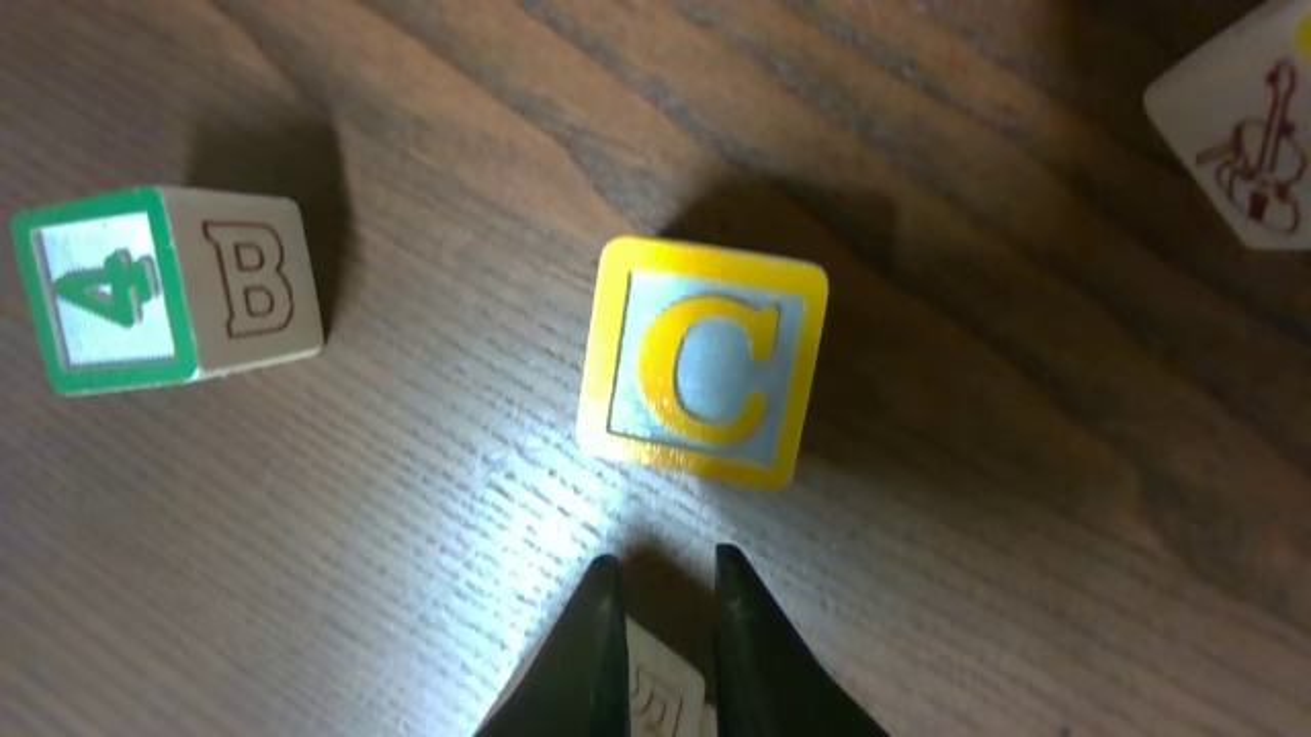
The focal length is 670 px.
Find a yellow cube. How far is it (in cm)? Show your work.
Pixel: (707, 314)
Edge pixels: (589, 344), (812, 379)
Span in the image = √((812 − 589)² + (379 − 344)²) = 226 px
True span ≈ 3.0 cm
Depth = focal length × true span ÷ span in the image = 670 × 3.0 ÷ 226 = 8.9 cm
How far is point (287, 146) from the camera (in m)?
0.126
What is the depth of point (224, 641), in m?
0.148
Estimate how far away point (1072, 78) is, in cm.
9.9
